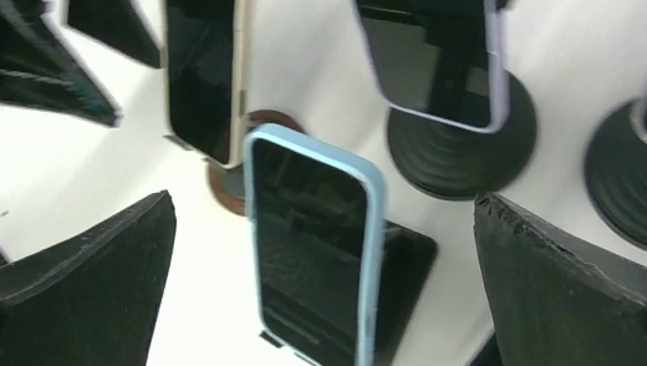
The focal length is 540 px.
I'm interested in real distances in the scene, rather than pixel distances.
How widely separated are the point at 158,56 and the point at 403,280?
0.23 meters

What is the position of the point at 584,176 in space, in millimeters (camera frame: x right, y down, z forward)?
(179, -5, 367)

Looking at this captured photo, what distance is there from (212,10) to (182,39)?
0.121 feet

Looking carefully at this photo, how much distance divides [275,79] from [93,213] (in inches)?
8.16

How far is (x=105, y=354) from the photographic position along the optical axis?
0.348ft

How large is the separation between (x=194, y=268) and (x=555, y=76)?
1.047 ft

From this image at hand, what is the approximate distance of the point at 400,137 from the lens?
1.341ft

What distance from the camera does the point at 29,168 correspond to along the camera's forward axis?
0.54 metres

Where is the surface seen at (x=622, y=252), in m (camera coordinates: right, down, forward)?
(0.193, 0.044, 0.348)

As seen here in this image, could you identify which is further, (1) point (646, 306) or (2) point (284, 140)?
(2) point (284, 140)

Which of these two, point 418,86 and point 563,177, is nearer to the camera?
point 418,86

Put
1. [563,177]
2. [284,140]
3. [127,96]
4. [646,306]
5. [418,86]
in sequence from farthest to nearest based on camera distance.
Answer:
1. [127,96]
2. [563,177]
3. [418,86]
4. [284,140]
5. [646,306]

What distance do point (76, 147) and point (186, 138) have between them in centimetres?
20.5

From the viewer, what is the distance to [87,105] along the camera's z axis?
1.045ft

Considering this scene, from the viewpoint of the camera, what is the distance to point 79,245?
0.340 feet

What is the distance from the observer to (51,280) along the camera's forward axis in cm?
8.7

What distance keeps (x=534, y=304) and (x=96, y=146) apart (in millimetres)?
493

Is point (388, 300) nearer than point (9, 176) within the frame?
Yes

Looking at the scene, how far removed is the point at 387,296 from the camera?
37.9 cm

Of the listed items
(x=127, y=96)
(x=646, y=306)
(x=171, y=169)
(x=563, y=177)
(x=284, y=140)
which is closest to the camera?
(x=646, y=306)

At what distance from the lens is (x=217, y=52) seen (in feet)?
1.09

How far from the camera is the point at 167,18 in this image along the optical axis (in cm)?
34.6

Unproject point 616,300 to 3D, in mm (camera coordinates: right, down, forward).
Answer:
(42, 17, 77)
